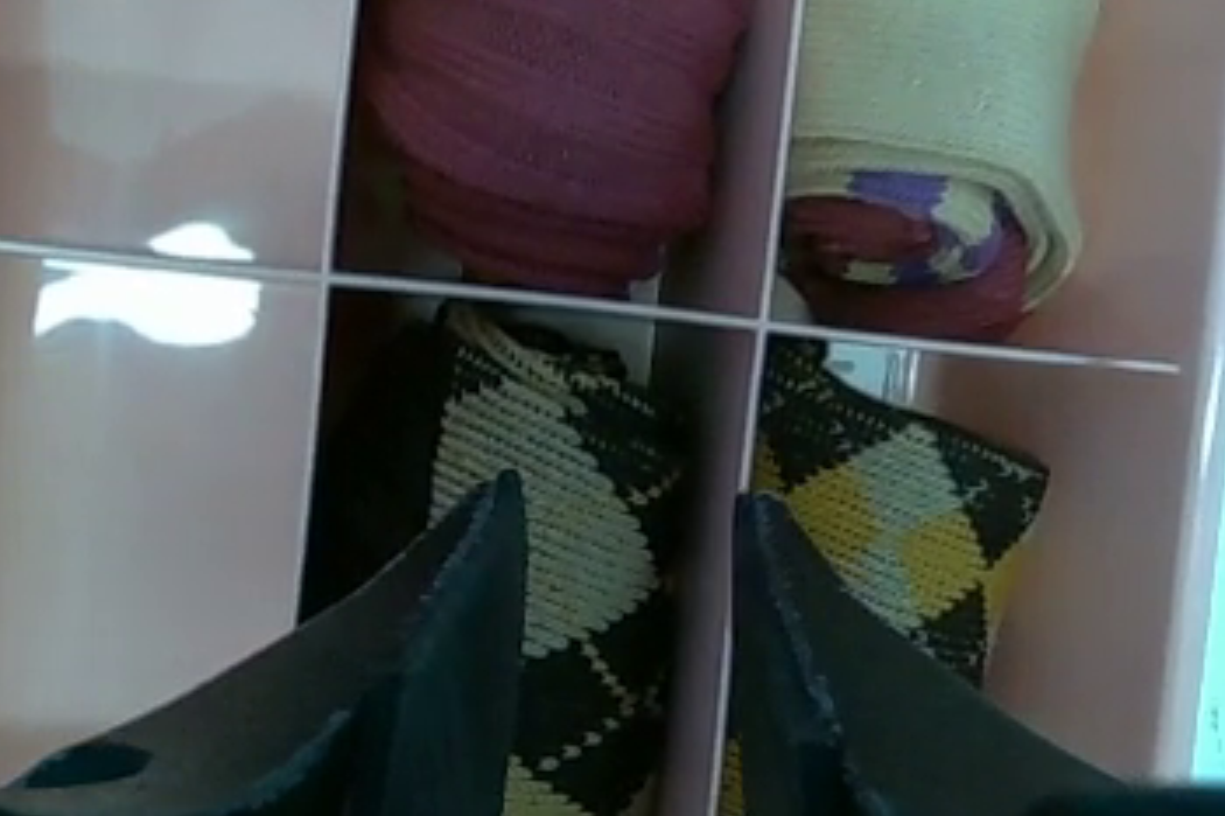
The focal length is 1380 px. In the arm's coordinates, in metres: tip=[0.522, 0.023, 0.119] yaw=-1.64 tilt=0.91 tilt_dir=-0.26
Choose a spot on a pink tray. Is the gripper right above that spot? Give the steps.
Pink tray: pixel (92, 327)
Spot straight below the gripper: (563, 482)
Gap right in the picture ≈ -0.073 m
Gap up in the picture ≈ 0.022 m
Picture right, in the arm's axes = (cos(yaw), sin(yaw)) = (cos(-1.64), sin(-1.64)) = (-0.069, -0.998)
Picture up, in the arm's axes = (-sin(yaw), cos(yaw)) = (0.998, -0.069)
Move = gap right × picture right + gap up × picture up = -0.073 × (-0.069, -0.998) + 0.022 × (0.998, -0.069) = (0.027, 0.071) m
Target = tip + move = (0.522, 0.023) + (0.027, 0.071) = (0.549, 0.094) m
Length of the move = √(0.027² + 0.071²) = 0.076 m
Lined up (within 0.02 m)? 0.076 ≥ 0.02, so no
